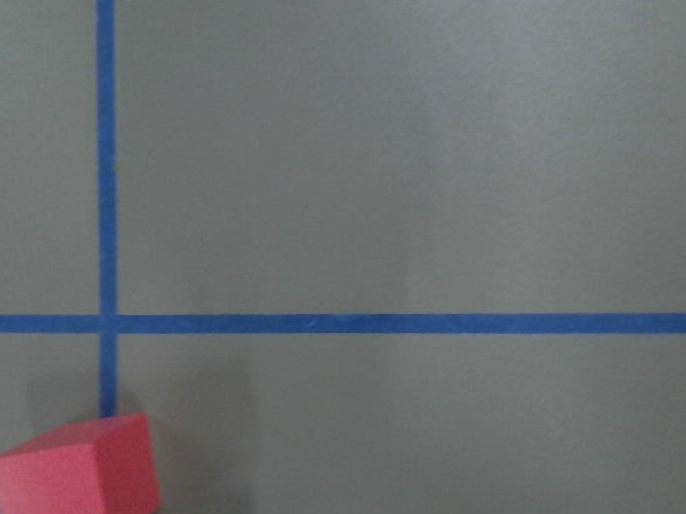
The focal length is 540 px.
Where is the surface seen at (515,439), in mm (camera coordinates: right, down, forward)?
(85, 90, 268)

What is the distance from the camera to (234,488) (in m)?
0.28

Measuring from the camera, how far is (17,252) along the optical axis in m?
0.29

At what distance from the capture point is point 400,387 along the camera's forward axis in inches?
10.76

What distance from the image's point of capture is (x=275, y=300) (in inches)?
11.02

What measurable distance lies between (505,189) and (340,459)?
0.521 feet

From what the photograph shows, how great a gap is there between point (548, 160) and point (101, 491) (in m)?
0.26

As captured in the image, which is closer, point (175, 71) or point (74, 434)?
point (74, 434)

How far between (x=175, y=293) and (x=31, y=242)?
86 millimetres

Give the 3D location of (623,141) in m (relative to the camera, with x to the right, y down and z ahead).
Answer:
(0.136, -0.056, 0.264)

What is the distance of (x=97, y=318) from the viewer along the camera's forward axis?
289mm

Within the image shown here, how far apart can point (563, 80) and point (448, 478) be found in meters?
0.20

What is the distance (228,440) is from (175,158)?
0.494 ft

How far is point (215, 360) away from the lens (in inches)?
11.13

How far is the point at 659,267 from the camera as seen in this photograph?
26.2 centimetres

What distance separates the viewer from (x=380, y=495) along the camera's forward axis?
0.27m

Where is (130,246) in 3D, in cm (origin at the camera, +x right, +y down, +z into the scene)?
(-11.3, -0.6, 28.8)

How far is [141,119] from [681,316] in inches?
11.39

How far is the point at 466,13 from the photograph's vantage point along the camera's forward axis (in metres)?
0.27

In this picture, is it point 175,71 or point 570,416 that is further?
point 175,71
